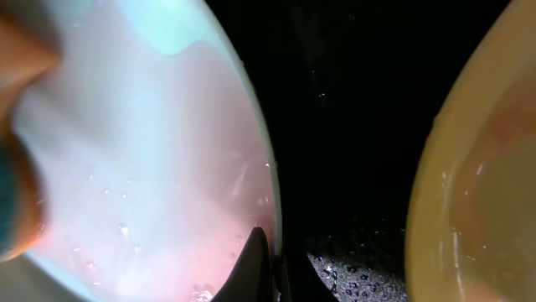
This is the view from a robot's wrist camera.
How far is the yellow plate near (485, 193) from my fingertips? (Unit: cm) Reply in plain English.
Distance from the fingertips to the yellow plate near (485, 193): 6.8 cm.
